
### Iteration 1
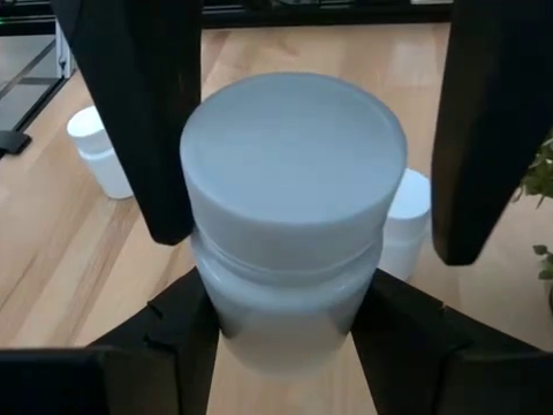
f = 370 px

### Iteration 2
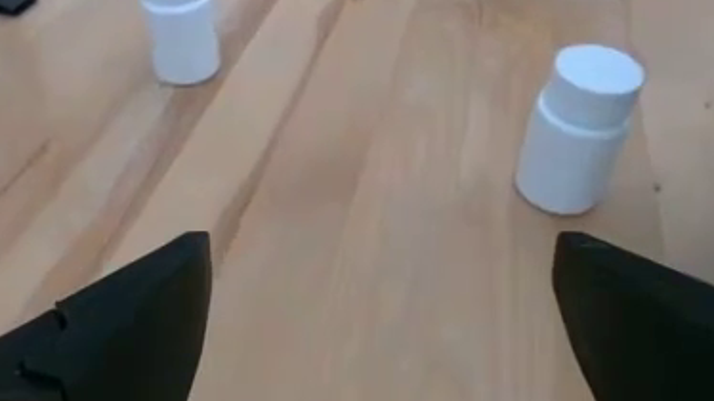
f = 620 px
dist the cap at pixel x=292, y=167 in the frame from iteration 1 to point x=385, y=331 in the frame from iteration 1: 4.5 cm
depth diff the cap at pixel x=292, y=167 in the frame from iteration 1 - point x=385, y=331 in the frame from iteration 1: -2.5 cm
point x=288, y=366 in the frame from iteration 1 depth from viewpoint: 9.0 cm
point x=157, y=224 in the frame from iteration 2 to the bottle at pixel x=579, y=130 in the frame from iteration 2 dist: 18.8 cm
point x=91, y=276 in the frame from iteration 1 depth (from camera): 26.5 cm
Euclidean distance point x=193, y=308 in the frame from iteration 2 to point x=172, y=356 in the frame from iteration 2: 1.0 cm
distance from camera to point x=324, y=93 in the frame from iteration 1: 6.6 cm
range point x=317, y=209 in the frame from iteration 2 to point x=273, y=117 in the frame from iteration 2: 7.2 cm
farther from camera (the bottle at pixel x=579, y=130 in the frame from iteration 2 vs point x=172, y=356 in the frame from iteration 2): the bottle at pixel x=579, y=130 in the frame from iteration 2
